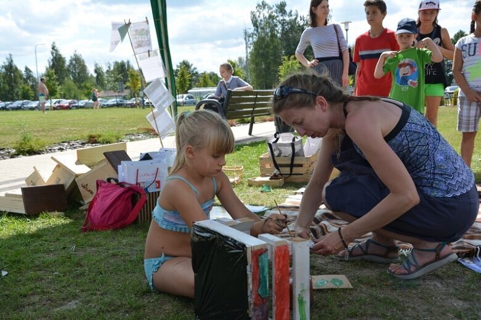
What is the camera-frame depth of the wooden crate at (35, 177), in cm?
473.4
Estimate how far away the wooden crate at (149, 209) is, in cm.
384.2
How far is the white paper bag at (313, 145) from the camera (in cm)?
555.5
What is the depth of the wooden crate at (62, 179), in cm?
458.6
